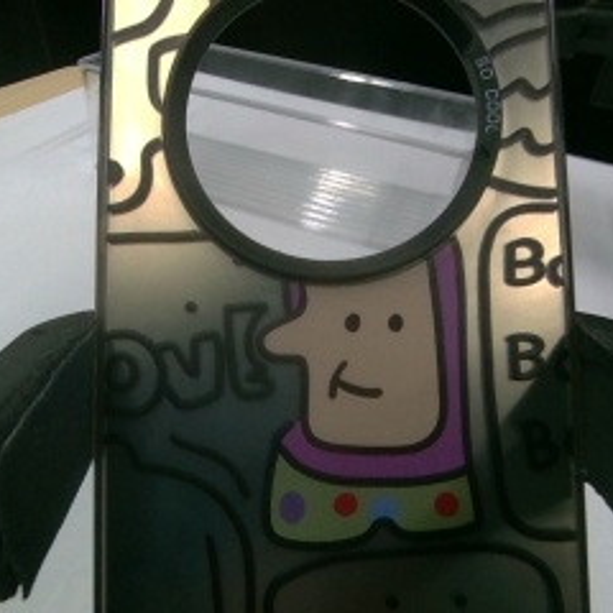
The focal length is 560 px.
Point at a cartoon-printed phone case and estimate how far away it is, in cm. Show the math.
Pixel: (335, 466)
Opposite edges: (98, 306), (565, 306)
Size in pixels = 565 - 98 = 467 px
Physical size ≈ 7.1 cm
Distance = focal length * physical size / size in pixels = 560 * 7.1 / 467 = 8.5 cm
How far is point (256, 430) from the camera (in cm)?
8.2
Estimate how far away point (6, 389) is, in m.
0.07
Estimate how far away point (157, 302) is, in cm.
8.4
